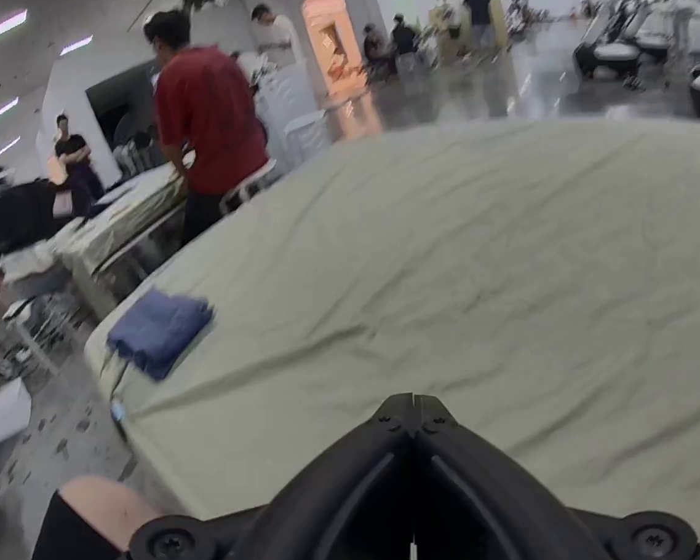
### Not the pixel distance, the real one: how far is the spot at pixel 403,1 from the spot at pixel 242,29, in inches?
around 140.7 in

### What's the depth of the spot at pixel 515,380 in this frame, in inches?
around 12.3 in

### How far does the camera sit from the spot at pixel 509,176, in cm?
around 63.6 cm

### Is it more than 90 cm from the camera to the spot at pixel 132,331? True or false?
false

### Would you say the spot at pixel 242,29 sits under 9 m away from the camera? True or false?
true

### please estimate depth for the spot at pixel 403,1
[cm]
around 567.6 cm

